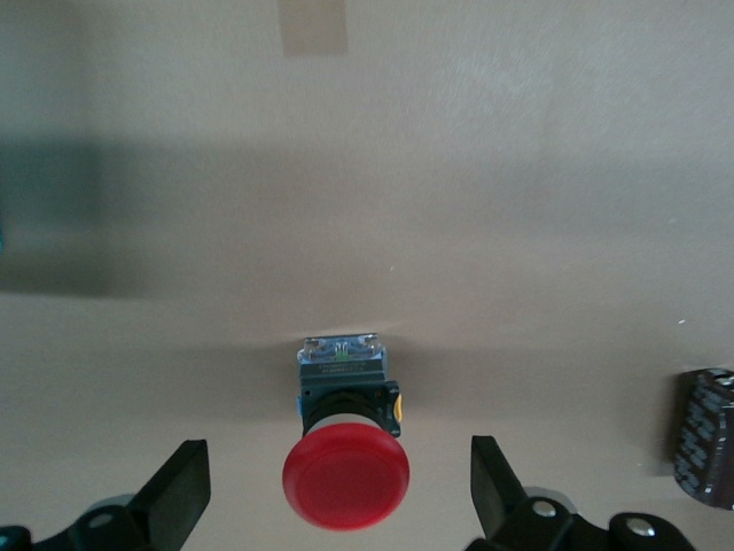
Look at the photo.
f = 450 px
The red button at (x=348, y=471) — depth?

Around 5.1 inches.

